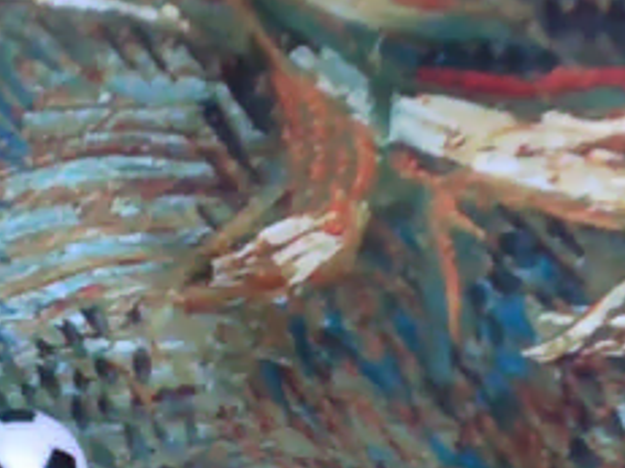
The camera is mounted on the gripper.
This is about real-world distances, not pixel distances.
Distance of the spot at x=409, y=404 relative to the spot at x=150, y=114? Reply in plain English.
0.099 m
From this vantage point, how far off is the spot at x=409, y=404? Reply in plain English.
Looks like 0.316 m.
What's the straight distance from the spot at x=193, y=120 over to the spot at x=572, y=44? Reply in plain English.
Straight line: 0.095 m.
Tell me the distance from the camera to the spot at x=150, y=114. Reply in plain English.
Maybe 0.291 m.
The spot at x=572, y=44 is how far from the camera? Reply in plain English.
0.308 m from the camera.
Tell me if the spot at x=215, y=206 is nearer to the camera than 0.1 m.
No
